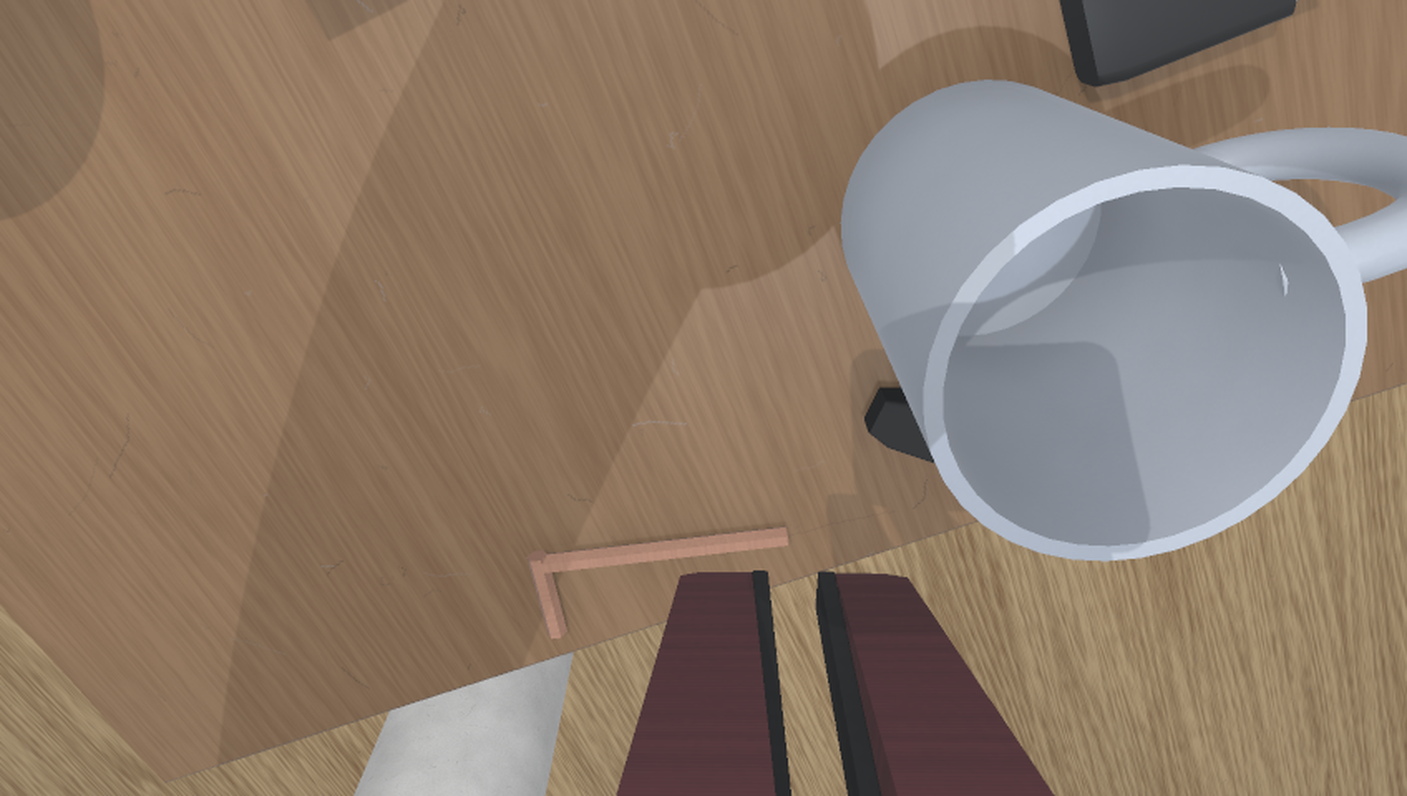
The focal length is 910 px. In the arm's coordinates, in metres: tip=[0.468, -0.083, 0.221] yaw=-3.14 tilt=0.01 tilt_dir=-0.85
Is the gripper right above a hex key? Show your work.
Hex key: pixel (632, 556)
Where the gripper would land: (744, 225)
Offset right in the picture ≈ -0.029 m
Offset up in the picture ≈ -0.096 m
Picture right, in the arm's axes = (cos(yaw), sin(yaw)) = (cos(-3.14), sin(-3.14)) = (-1.000, -0.002)
Picture up, in the arm's axes = (-sin(yaw), cos(yaw)) = (0.002, -1.000)
Move = offset right * picture right + offset up * picture up = -0.029 * (-1.000, -0.002) + (-0.096) * (0.002, -1.000) = (0.029, 0.096) m
New position = tip + move = (0.468, -0.083) + (0.029, 0.096) = (0.497, 0.013) m
Length of the move = sqrt(0.029^2 + 0.096^2) = 0.100 m
Lined up (within 0.02 m)? 0.100 >= 0.02, so no
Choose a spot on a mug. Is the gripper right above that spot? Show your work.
Mug: pixel (1117, 310)
Where the gripper would land: (744, 225)
Offset right in the picture ≈ 0.082 m
Offset up in the picture ≈ -0.010 m
Picture right, in the arm's axes = (cos(yaw), sin(yaw)) = (cos(-3.14), sin(-3.14)) = (-1.000, -0.002)
Picture up, in the arm's axes = (-sin(yaw), cos(yaw)) = (0.002, -1.000)
Move = offset right * picture right + offset up * picture up = 0.082 * (-1.000, -0.002) + (-0.010) * (0.002, -1.000) = (-0.082, 0.010) m
New position = tip + move = (0.468, -0.083) + (-0.082, 0.010) = (0.386, -0.073) m
Length of the move = sqrt((-0.082)^2 + 0.010^2) = 0.083 m
Lined up (within 0.02 m)? 0.083 >= 0.02, so no
